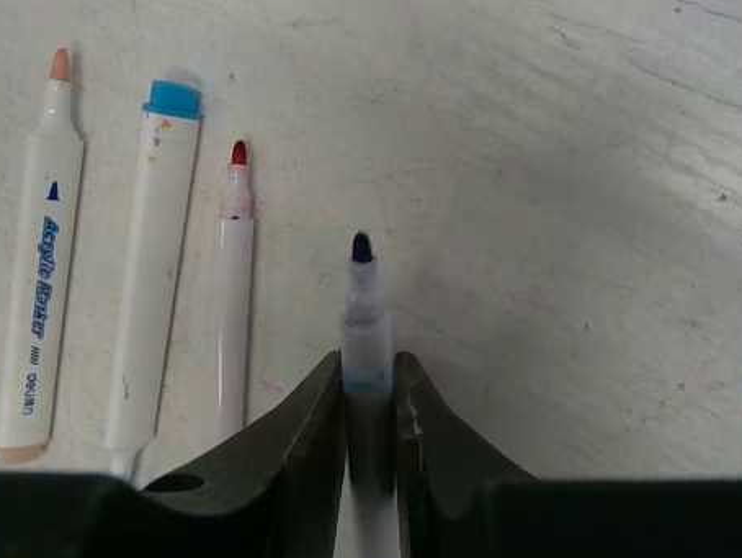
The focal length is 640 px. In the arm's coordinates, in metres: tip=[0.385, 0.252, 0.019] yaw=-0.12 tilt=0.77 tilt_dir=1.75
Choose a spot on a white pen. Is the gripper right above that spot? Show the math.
White pen: pixel (366, 319)
Where the gripper would land: (370, 368)
Error right in the image ≈ 0.003 m
Error up in the image ≈ 0.014 m
Image right, in the arm's axes = (cos(yaw), sin(yaw)) = (cos(-0.12), sin(-0.12)) = (0.993, -0.120)
Image up, in the arm's axes = (-sin(yaw), cos(yaw)) = (0.120, 0.993)
Move = error right × image right + error up × image up = 0.003 × (0.993, -0.120) + 0.014 × (0.120, 0.993) = (0.005, 0.014) m
New position = tip + move = (0.385, 0.252) + (0.005, 0.014) = (0.390, 0.266) m
Length of the move = √(0.005² + 0.014²) = 0.015 m
Lined up (within 0.02 m)? 0.015 < 0.02, so yes
